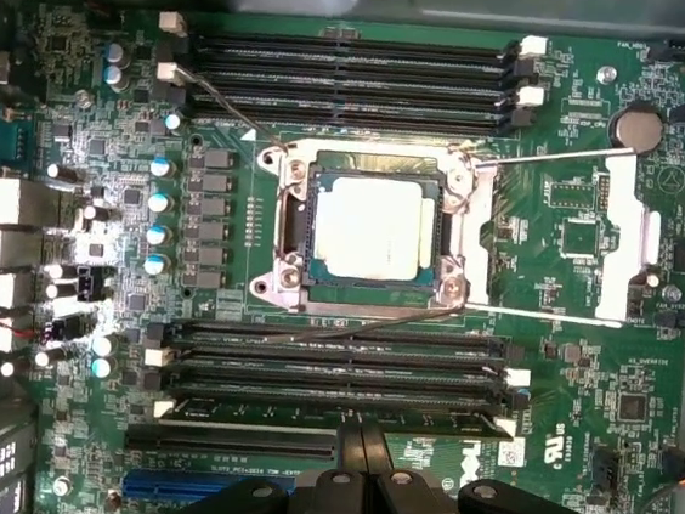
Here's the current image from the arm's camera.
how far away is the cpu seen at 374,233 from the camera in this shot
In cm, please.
It's roughly 20.3 cm from the lens.

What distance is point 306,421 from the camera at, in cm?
Around 19.6 cm.

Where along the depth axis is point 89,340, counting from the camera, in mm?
It's 206 mm away.

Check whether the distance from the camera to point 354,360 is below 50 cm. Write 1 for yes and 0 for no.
1

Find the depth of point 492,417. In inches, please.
Roughly 8.1 in from the viewpoint.

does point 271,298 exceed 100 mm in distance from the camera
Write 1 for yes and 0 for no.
1

